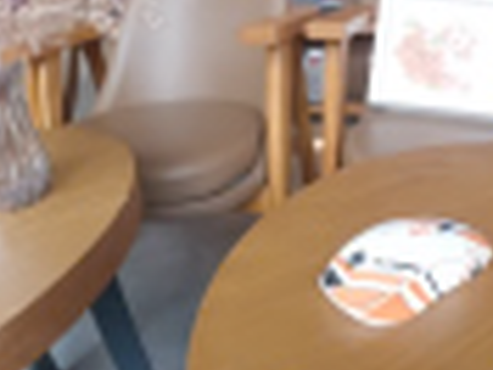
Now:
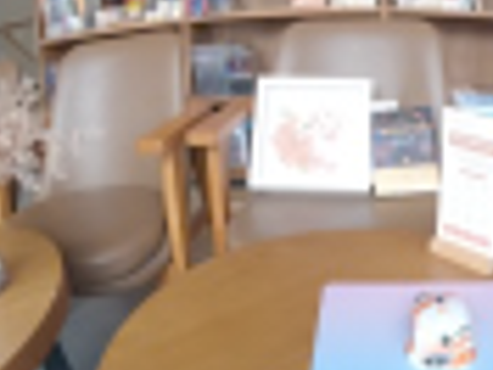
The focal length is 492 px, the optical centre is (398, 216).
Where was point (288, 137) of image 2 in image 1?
[415, 50]
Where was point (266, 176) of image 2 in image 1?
[388, 92]
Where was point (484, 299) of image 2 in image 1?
out of view
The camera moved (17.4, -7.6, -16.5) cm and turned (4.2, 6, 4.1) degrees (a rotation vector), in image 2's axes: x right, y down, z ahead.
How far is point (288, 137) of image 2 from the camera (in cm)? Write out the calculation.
In image 1: (415, 50)
Lens distortion: too large to triangulate
Depth: about 114.6 cm
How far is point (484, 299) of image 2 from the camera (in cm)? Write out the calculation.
In image 1: out of view, so can't triangulate
Depth: about 60.7 cm
